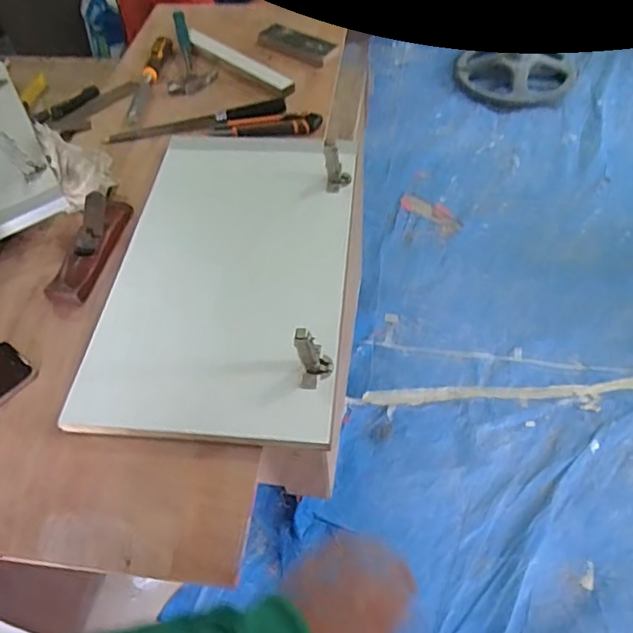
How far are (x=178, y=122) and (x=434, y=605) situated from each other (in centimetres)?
111.9

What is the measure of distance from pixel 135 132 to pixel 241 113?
7.66 inches

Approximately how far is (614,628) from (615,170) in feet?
5.167

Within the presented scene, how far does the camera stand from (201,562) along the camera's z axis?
0.592 meters

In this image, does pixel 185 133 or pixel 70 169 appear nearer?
pixel 70 169

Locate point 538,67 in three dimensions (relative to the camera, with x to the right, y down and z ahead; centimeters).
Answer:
(92.1, -103.3, 238.3)

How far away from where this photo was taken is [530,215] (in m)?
1.942

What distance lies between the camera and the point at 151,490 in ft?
2.162

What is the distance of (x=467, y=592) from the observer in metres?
1.254

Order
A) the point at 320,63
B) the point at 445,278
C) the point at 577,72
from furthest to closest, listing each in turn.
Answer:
the point at 577,72 → the point at 445,278 → the point at 320,63

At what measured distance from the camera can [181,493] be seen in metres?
0.645

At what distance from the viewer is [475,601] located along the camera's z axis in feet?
4.081

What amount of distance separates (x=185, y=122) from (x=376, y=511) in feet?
3.155

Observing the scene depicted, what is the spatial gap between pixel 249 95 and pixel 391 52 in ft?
5.829

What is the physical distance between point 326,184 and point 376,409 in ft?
2.524

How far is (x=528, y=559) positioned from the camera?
1274 millimetres

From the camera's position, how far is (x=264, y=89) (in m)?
1.075

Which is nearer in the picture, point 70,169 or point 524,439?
point 70,169

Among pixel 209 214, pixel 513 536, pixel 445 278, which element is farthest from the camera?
pixel 445 278

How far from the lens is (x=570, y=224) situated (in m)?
1.938

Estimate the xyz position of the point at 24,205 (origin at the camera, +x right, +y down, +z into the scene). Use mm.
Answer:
(-441, -168, 868)

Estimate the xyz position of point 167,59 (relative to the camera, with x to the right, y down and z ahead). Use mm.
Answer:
(-302, -520, 1161)
